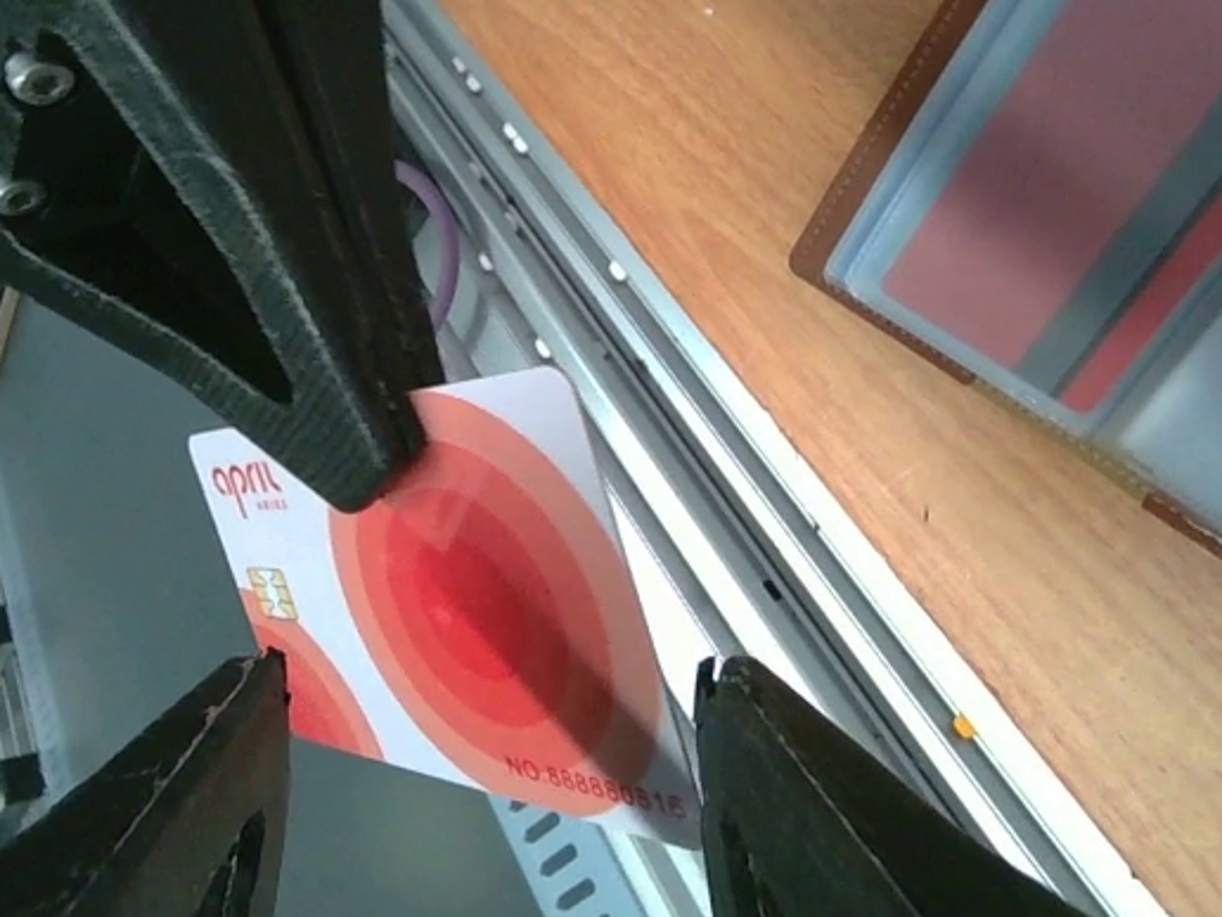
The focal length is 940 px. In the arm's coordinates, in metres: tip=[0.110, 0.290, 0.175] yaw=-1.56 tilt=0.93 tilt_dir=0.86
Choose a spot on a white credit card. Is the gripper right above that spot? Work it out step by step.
White credit card: at (472, 595)
Where the gripper would land: (571, 683)
Offset right in the picture ~ -0.012 m
Offset up in the picture ~ 0.008 m
Picture right, in the arm's axes = (cos(yaw), sin(yaw)) = (cos(-1.56), sin(-1.56)) = (0.011, -1.000)
Picture up, in the arm's axes = (-sin(yaw), cos(yaw)) = (1.000, 0.011)
Move = offset right * picture right + offset up * picture up = -0.012 * (0.011, -1.000) + 0.008 * (1.000, 0.011) = (0.008, 0.012) m
Target = tip + move = (0.110, 0.290) + (0.008, 0.012) = (0.118, 0.302) m
Length of the move = sqrt(0.008**2 + 0.012**2) = 0.014 m
Lined up (within 0.02 m)? 0.014 < 0.02, so yes
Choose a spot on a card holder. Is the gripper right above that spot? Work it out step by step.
Card holder: at (1062, 122)
Where the gripper would land: (571, 683)
Offset right in the picture ~ 0.020 m
Offset up in the picture ~ 0.099 m
Picture right, in the arm's axes = (cos(yaw), sin(yaw)) = (cos(-1.56), sin(-1.56)) = (0.011, -1.000)
Picture up, in the arm's axes = (-sin(yaw), cos(yaw)) = (1.000, 0.011)
Move = offset right * picture right + offset up * picture up = 0.020 * (0.011, -1.000) + 0.099 * (1.000, 0.011) = (0.099, -0.019) m
Target = tip + move = (0.110, 0.290) + (0.099, -0.019) = (0.209, 0.271) m
Length of the move = sqrt(0.099**2 + (-0.019)**2) = 0.101 m
Lined up (within 0.02 m)? 0.101 >= 0.02, so no
